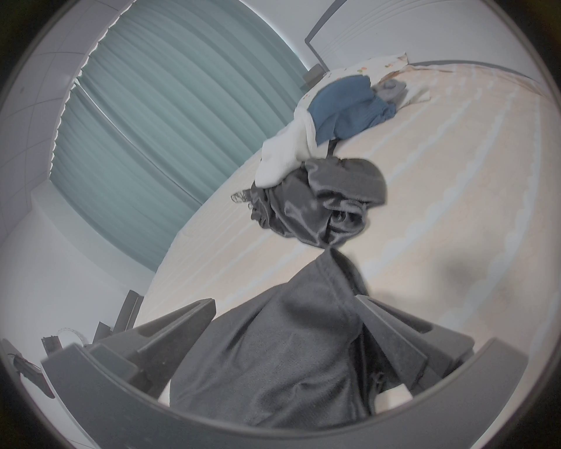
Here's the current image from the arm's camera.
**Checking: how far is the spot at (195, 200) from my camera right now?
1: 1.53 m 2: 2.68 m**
1

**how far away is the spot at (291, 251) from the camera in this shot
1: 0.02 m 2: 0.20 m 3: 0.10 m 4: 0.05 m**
2

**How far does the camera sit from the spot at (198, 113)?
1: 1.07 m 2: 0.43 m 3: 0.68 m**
1

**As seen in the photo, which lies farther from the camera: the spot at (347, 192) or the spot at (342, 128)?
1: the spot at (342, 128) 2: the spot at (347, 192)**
1

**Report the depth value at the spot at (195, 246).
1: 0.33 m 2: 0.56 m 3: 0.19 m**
2

